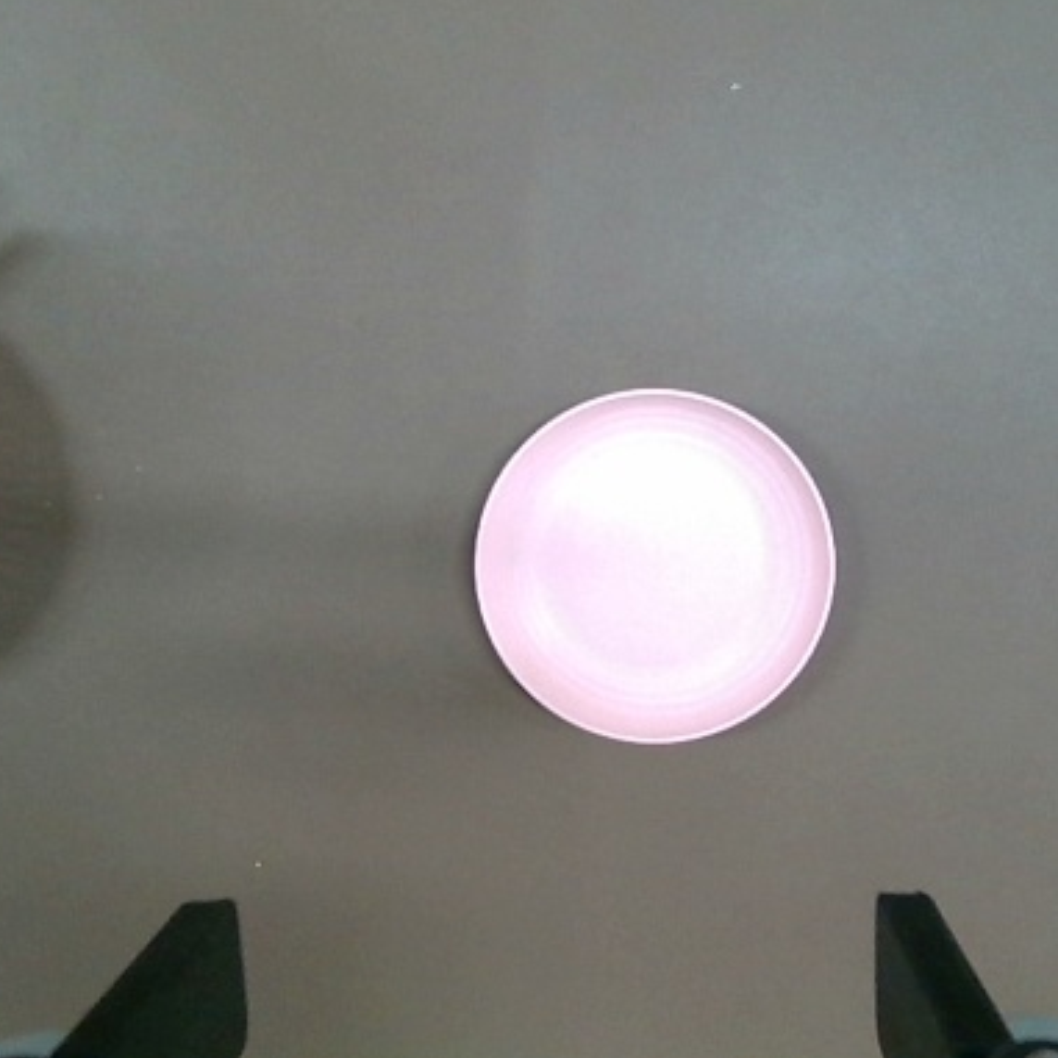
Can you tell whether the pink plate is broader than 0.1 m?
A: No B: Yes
B

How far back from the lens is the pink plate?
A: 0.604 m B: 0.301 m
A

